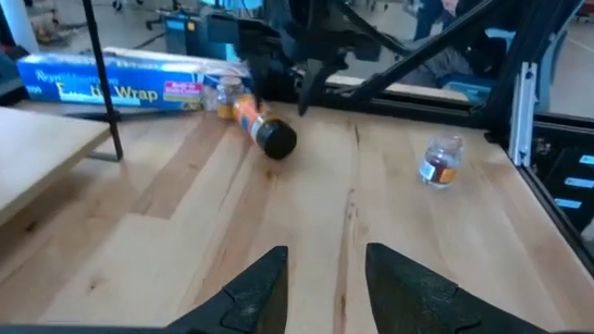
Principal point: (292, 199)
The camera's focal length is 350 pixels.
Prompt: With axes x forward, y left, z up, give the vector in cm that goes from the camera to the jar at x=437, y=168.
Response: [41.4, -17.2, 3.6]

